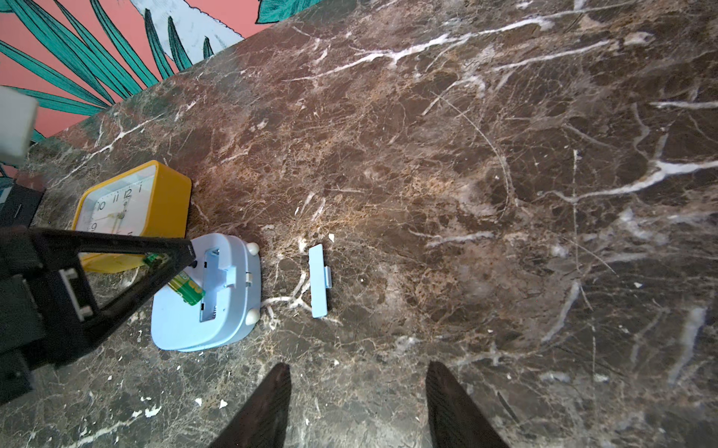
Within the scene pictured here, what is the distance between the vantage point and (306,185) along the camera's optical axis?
259 mm

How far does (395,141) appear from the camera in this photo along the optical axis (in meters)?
0.239

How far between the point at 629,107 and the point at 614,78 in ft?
0.086

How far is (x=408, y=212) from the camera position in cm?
21.3

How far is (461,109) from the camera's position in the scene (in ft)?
0.737

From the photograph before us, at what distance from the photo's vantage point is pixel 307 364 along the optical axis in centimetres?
20.4

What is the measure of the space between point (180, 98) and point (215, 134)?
0.433 feet

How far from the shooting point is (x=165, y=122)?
393 millimetres

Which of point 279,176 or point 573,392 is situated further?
point 279,176

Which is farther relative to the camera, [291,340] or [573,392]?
[291,340]

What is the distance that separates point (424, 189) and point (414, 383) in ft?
0.456

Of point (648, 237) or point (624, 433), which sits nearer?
point (624, 433)

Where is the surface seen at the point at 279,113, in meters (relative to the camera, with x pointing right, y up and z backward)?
(-0.093, 0.133, -0.307)

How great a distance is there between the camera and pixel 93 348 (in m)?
0.135

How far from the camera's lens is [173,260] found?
0.597 feet

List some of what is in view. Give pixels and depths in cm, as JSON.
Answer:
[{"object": "table", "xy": [466, 193], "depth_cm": 20.1}, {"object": "battery", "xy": [186, 288], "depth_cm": 19.4}, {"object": "yellow clock", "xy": [171, 201], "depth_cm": 29.0}, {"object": "alarm", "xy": [182, 329], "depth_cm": 20.8}]

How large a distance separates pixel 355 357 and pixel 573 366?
0.452 ft

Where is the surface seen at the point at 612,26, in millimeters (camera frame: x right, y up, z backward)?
(206, 153, -201)
